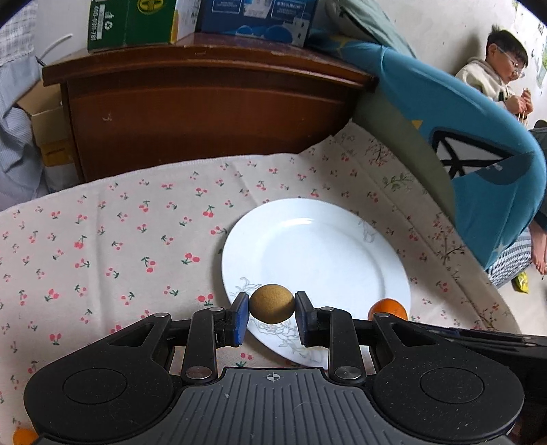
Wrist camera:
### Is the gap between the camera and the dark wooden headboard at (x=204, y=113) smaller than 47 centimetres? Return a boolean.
True

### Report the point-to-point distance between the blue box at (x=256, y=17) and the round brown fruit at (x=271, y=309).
Close to 55.1 centimetres.

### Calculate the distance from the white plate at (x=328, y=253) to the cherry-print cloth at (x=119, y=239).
Around 22.6 centimetres, point to point.

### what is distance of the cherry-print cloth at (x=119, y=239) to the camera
It's roughly 23.0 centimetres from the lens.

